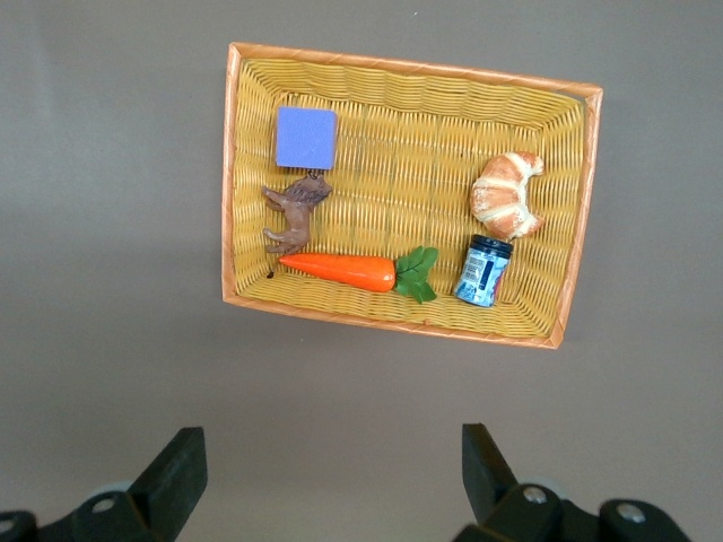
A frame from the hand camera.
Tell me the sideways distance I'd have to cover to line up with the yellow basket at (411, 67). (in m)
0.063 to the right
If we only count the gripper's forward direction, how far is the yellow basket at (411, 67) from the fingertips in m? Number only.
0.309
Going by the picture from the wrist, should the gripper shift up or shift down to point at the yellow basket at (411, 67)?
up
